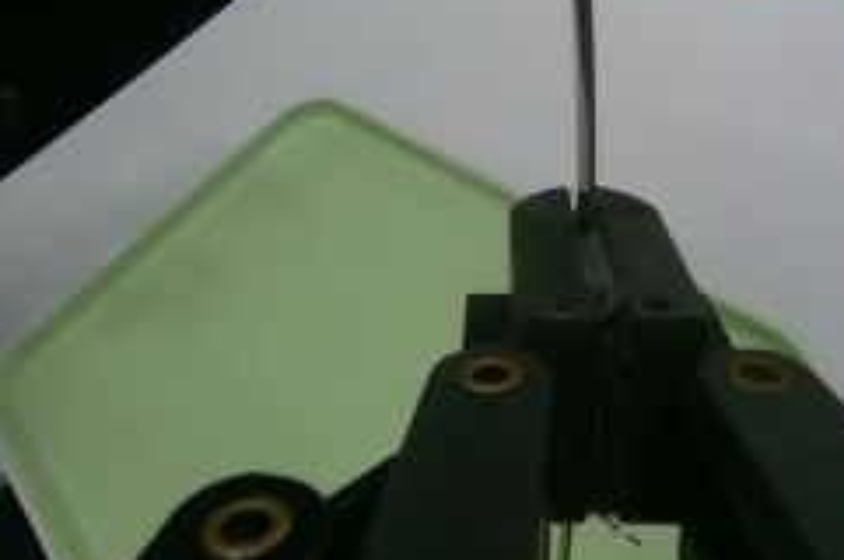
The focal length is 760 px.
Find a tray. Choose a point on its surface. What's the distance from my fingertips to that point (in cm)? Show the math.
Where the fingertips would meet: at (573, 253), depth ≈ 11.2 cm
Tray: at (232, 358), depth ≈ 40.0 cm
Ahead = object depth - fingertip depth = 40.0 - 11.2 = 28.8 cm
Right of the fingertips ≈ -15.7 cm
Down from the fingertips ≈ 7.2 cm
Total distance = √(ahead² + right² + down²) = √(28.8² + (-15.7)² + 7.2²) = 33.6 cm
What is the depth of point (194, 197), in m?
0.482
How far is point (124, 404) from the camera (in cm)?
40.3
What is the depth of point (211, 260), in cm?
45.2
